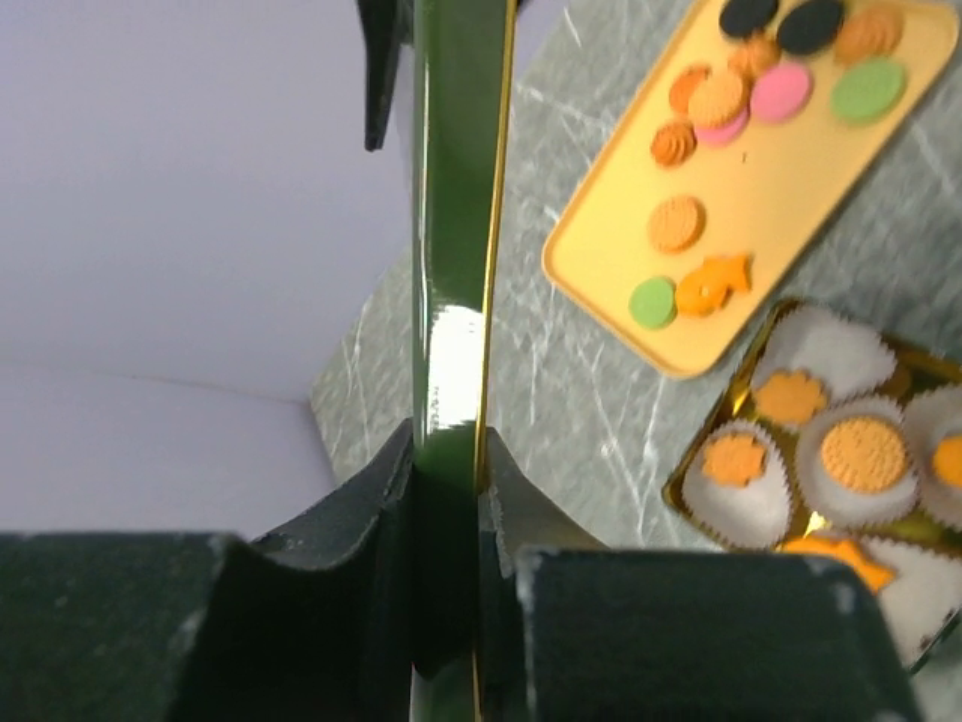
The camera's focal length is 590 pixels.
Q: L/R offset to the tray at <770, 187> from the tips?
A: The horizontal offset in the image from the tool tip to the tray at <770, 187> is 229 millimeters right.
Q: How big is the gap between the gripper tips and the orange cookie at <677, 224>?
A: The gap from the gripper tips to the orange cookie at <677, 224> is around 409 millimeters.
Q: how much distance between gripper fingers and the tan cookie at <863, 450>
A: The separation between the fingertips and the tan cookie at <863, 450> measures 336 millimeters.
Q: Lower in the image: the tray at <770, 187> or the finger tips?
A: In the image, the finger tips appear lower than the tray at <770, 187>.
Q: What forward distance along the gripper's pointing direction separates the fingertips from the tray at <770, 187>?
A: The gripper's remaining advance to be level with the tray at <770, 187> is 318 millimeters.
